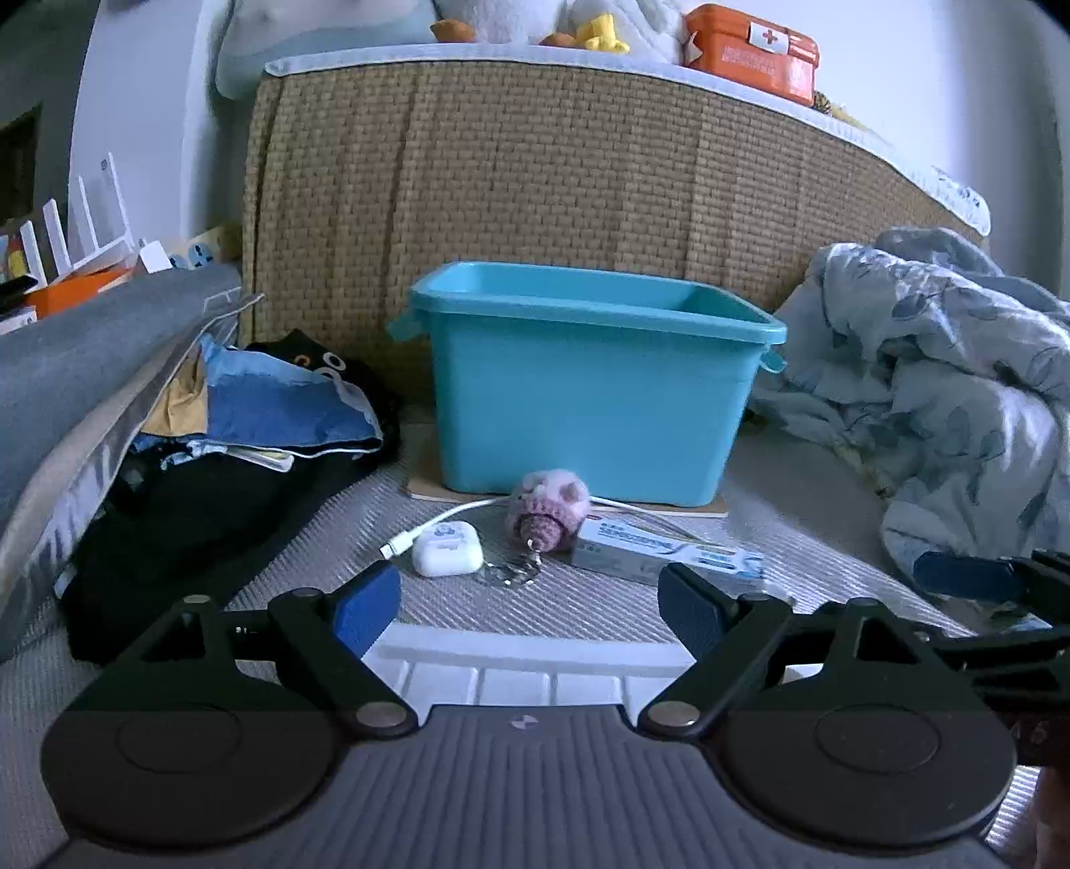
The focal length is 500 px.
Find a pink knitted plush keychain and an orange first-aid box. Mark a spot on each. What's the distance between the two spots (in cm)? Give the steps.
Pink knitted plush keychain: at (549, 511), depth ~ 30.5 cm
Orange first-aid box: at (756, 47), depth ~ 46.3 cm
Offset across the image ~ 65.6 cm
Depth offset = 46.3 - 30.5 = 15.8 cm
Distance = sqrt(offset across the image**2 + depth offset**2) = sqrt(65.6**2 + 15.8**2) = 67.5 cm
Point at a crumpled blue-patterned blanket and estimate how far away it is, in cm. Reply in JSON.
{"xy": [949, 374], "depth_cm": 29.5}
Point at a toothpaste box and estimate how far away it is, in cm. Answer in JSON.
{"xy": [669, 551], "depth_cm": 29.3}
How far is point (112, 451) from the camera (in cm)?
24.8
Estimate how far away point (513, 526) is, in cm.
31.1
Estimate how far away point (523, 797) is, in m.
0.044
